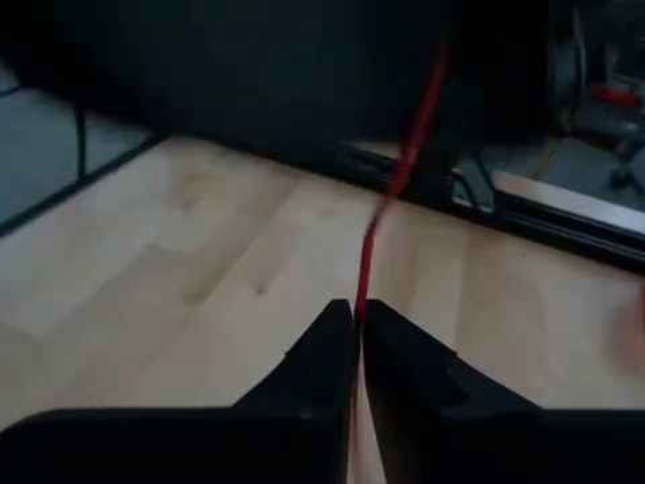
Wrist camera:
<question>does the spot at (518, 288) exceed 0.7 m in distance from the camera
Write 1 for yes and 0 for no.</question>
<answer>0</answer>
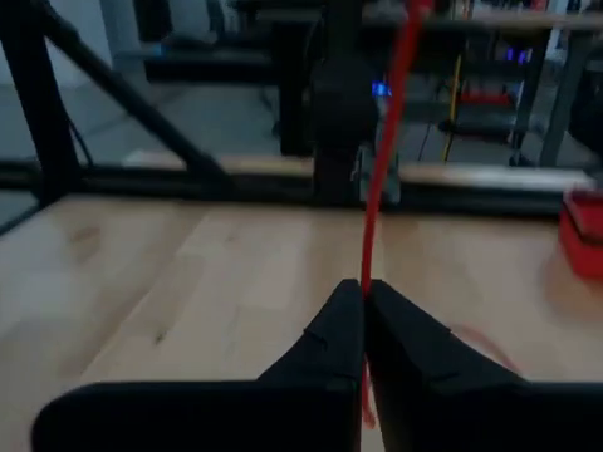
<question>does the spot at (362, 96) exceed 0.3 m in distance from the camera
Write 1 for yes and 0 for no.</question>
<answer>1</answer>
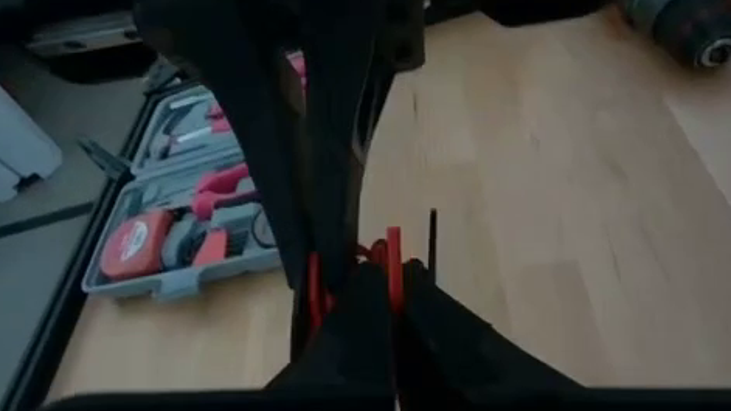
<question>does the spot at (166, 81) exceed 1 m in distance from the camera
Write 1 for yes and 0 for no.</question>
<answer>0</answer>
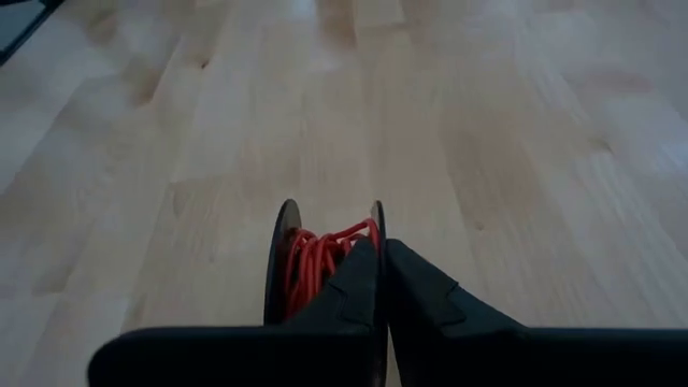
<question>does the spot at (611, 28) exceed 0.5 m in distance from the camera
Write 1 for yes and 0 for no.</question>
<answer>0</answer>
